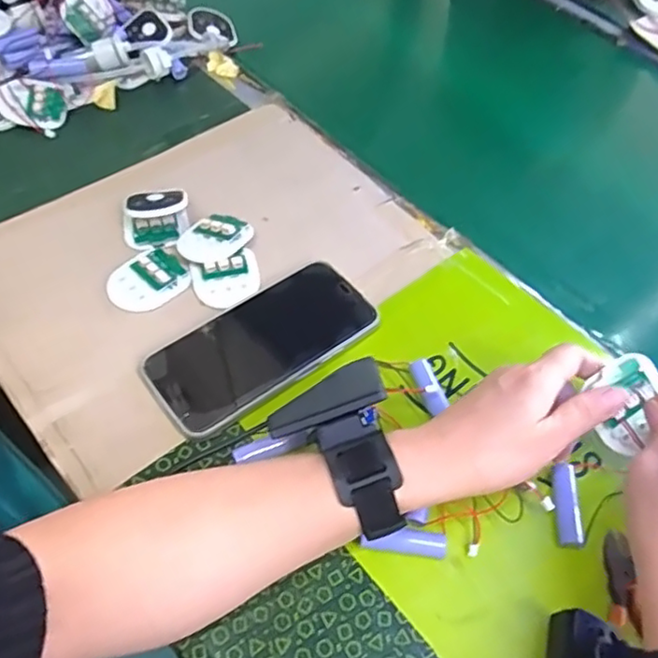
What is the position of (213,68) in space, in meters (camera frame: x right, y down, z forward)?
(-0.119, -0.270, 0.647)

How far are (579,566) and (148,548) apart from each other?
0.804 feet

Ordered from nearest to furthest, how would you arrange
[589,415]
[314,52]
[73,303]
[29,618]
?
[29,618]
[589,415]
[73,303]
[314,52]

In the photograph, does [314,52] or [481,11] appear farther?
[314,52]

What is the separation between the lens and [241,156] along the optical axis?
1.862ft

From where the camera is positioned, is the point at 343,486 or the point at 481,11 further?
the point at 481,11

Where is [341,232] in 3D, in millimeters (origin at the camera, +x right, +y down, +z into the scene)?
(11, -80, 518)

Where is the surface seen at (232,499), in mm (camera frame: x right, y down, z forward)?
(-50, 88, 323)

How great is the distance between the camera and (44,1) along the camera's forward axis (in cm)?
63.5

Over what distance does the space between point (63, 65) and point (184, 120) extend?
12.1 centimetres

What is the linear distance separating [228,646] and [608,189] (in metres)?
0.961

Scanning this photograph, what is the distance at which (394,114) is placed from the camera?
1157 millimetres

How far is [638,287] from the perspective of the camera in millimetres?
1044

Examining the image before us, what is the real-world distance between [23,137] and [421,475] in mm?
483

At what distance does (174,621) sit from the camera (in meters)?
0.315

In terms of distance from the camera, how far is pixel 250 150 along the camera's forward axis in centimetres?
57.2

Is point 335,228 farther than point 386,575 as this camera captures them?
Yes

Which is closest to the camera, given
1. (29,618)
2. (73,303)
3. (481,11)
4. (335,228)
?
(29,618)

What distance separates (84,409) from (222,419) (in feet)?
0.312

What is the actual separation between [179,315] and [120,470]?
121 millimetres

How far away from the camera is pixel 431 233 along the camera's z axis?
1.710ft

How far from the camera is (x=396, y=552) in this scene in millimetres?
368

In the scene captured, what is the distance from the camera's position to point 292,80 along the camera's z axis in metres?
1.141
